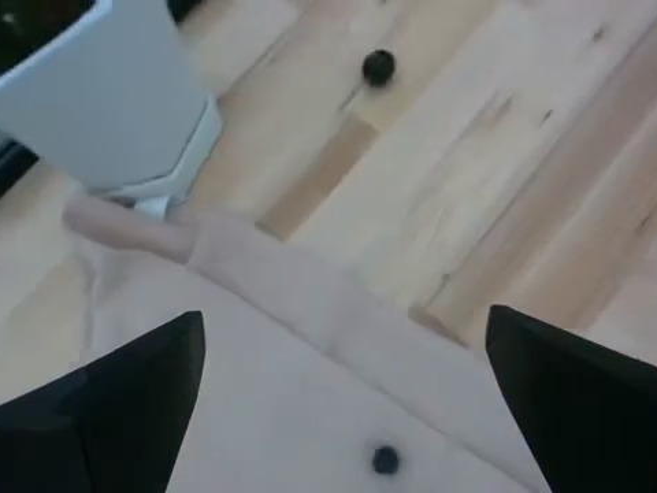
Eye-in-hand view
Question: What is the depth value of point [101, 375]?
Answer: Approximately 6.8cm.

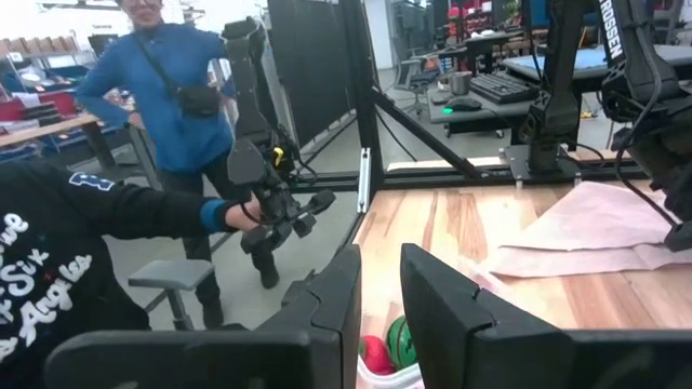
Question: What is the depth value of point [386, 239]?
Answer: Approximately 65.2cm.

